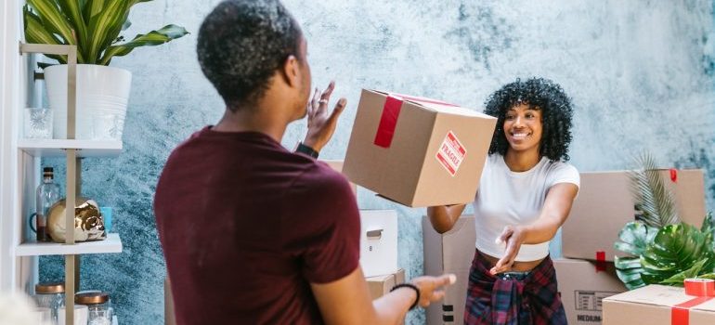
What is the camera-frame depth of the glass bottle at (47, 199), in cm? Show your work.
Edge pixels: (48, 166), (45, 241)
True size across the line of sight ≈ 22.7 cm
Apparent size = √((48 - 45)² + (241 - 166)²) = 75 px
Focal length ≈ 650 px
Distance = focal length · true size / apparent size = 650 · 22.7 / 75 = 196.7 cm
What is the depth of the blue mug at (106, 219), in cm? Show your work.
Edge pixels: (104, 206), (110, 232)
True size across the line of sight ≈ 9.5 cm
Apparent size = √((110 - 104)² + (232 - 206)²) = 27 px
Distance = focal length · true size / apparent size = 650 · 9.5 / 27 = 228.7 cm
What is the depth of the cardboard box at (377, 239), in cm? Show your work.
Edge pixels: (378, 209), (380, 276)
True size across the line of sight ≈ 26.2 cm
Apparent size = √((380 - 378)² + (276 - 209)²) = 67 px
Distance = focal length · true size / apparent size = 650 · 26.2 / 67 = 254.2 cm
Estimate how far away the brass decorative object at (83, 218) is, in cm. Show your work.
Edge pixels: (46, 220), (104, 220)
True size across the line of sight ≈ 16.5 cm
Apparent size = 104 - 46 = 58 px
Distance = focal length · true size / apparent size = 650 · 16.5 / 58 = 184.9 cm
